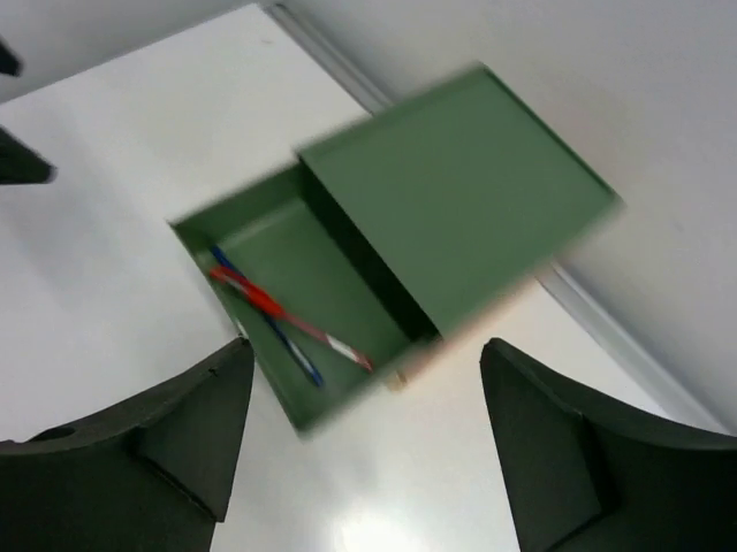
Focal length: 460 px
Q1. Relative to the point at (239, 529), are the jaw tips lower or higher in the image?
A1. Higher

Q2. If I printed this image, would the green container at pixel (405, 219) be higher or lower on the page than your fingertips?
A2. Higher

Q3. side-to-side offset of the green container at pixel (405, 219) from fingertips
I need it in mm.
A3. 26 millimetres right

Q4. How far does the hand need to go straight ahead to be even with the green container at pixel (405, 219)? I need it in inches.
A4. About 6.8 inches

